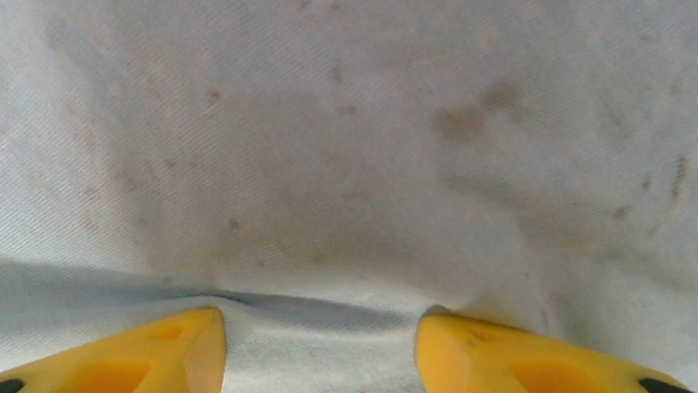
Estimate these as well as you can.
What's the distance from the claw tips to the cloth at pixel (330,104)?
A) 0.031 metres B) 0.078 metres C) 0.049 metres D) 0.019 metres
C)
